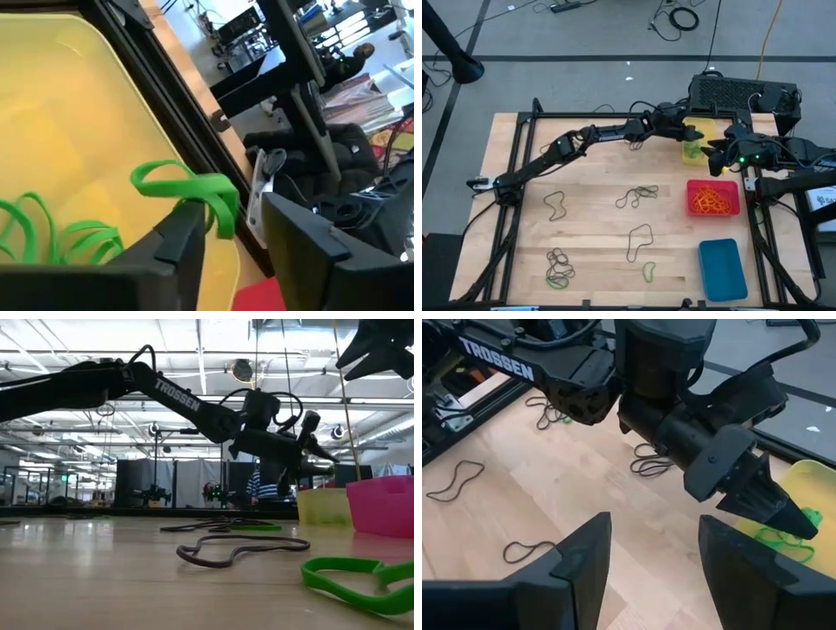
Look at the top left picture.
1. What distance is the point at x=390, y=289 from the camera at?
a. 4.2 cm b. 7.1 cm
a
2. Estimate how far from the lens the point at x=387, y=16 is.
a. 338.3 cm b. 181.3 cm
a
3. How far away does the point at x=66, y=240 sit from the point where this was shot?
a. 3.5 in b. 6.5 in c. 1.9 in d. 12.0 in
b
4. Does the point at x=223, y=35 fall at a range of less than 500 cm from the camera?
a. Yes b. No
a
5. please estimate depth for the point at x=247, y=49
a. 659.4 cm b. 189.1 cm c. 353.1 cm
c
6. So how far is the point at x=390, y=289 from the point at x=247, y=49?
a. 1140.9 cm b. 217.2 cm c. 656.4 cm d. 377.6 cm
d
